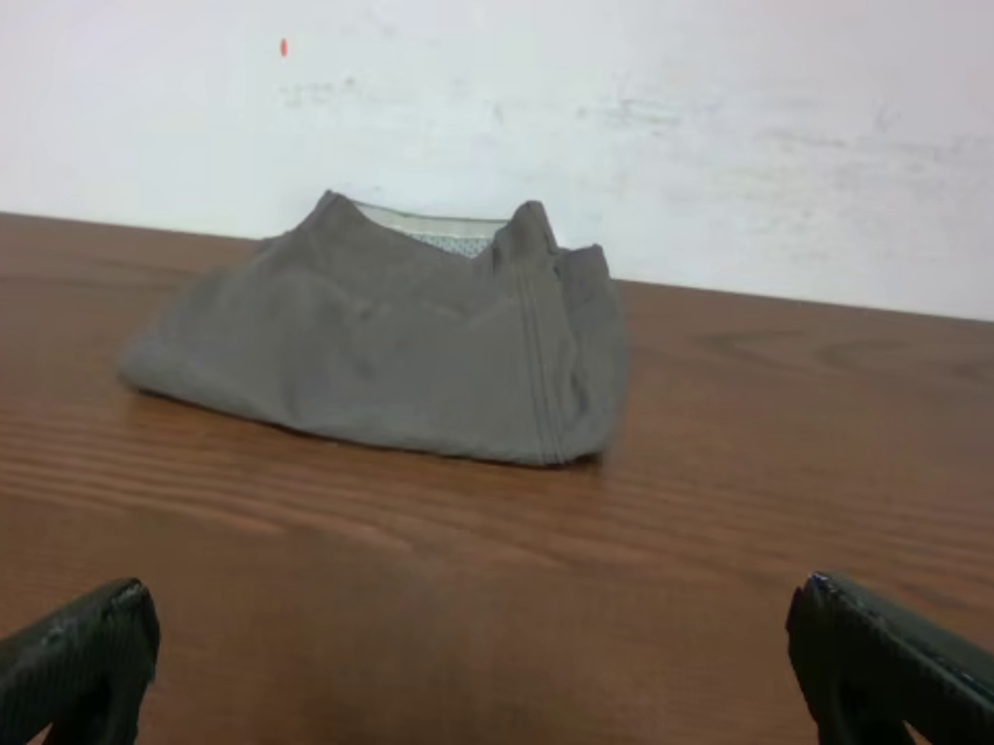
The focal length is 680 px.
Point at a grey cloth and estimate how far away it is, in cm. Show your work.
Position in the image: (375, 340)
Endpoints: (178, 294), (623, 344)
Size in pixels = sqrt((623 - 178)^2 + (344 - 294)^2) = 448 px
Actual size: about 29.7 cm
Depth = focal length * actual size / size in pixels = 680 * 29.7 / 448 = 45.1 cm
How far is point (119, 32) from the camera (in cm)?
51.4
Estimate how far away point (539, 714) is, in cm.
25.3
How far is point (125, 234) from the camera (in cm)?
58.9
